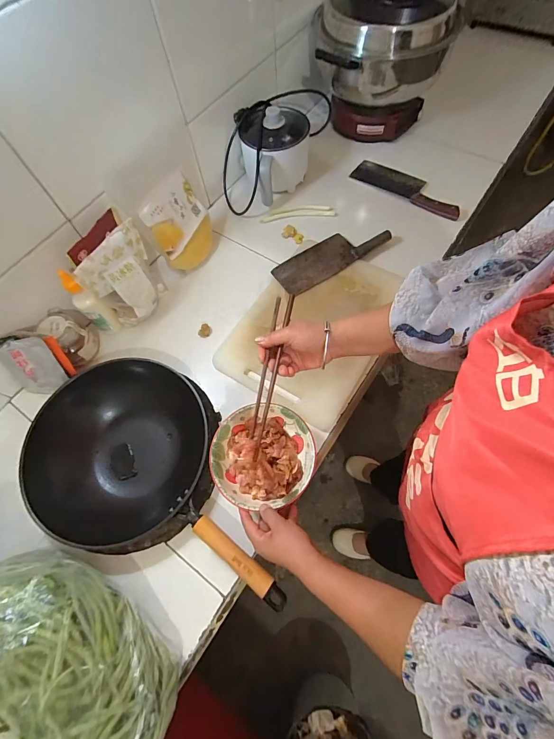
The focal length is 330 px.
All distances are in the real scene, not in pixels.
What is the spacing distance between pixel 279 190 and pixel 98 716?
3.348 feet

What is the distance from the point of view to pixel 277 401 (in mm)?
641

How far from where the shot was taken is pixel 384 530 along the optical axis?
109.3 centimetres

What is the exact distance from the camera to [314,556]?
1.426 feet

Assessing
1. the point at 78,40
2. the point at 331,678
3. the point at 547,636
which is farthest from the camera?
the point at 331,678

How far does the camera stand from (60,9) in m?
0.487

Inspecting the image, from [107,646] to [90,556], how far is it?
16.6 centimetres

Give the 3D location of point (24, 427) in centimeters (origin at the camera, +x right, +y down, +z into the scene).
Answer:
(-50.6, 11.6, 66.2)

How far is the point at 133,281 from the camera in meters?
0.655

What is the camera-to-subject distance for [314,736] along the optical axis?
910mm

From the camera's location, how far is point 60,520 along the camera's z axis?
52.5 cm

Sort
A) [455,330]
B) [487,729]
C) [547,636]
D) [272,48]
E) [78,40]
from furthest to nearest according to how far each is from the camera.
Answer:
1. [272,48]
2. [78,40]
3. [455,330]
4. [487,729]
5. [547,636]

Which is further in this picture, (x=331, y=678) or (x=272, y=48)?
(x=331, y=678)

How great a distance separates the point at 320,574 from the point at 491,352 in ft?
1.094

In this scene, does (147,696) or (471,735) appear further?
(147,696)

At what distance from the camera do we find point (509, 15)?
1.031m

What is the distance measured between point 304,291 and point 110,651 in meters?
0.671

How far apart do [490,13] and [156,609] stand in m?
1.815

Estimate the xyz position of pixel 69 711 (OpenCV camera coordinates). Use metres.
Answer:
(-0.249, 0.409, 0.395)

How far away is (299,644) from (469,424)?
114.8 centimetres

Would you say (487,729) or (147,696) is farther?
(147,696)

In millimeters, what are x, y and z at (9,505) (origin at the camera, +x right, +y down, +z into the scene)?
(-498, 253, 615)

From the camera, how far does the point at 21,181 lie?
524 millimetres
